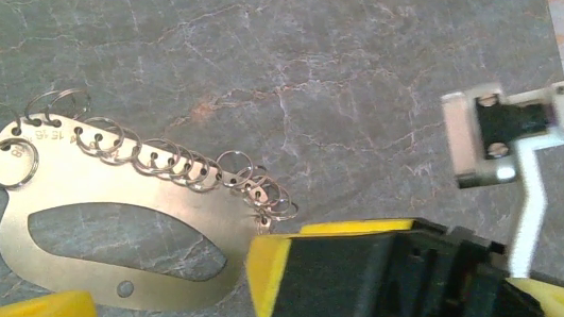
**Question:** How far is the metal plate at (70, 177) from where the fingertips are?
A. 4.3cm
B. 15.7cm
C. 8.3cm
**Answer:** B

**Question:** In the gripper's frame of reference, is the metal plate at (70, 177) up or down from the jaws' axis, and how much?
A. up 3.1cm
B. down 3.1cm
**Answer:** B

